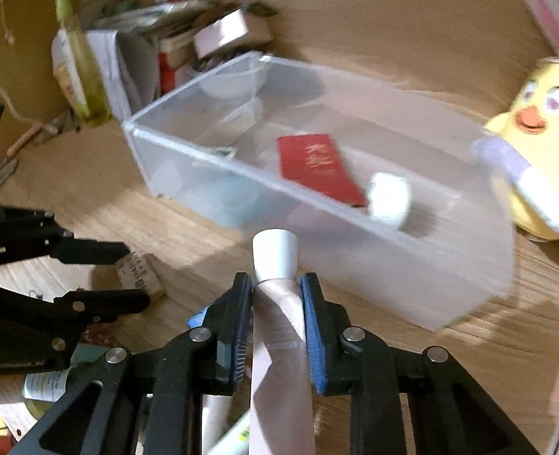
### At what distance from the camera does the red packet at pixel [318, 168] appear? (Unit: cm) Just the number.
23.1

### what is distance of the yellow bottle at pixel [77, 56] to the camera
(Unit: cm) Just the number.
23.0

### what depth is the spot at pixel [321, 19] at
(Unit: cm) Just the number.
26.2

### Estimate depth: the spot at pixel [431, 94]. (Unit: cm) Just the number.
27.1

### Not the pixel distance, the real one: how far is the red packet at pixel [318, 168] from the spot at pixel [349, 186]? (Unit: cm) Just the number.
3.9

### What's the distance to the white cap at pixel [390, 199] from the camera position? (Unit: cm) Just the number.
17.6

